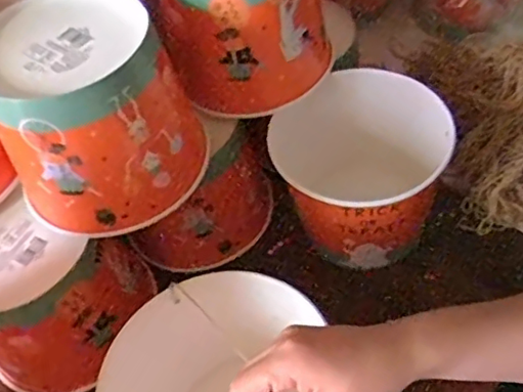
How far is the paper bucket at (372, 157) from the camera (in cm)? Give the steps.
Opposite edges: (361, 68), (361, 269)
True size ≈ 19.7 cm
Size in pixels = 269 - 68 = 201 px
Focal length ≈ 600 px
Depth = focal length * true size / size in pixels = 600 * 19.7 / 201 = 58.8 cm
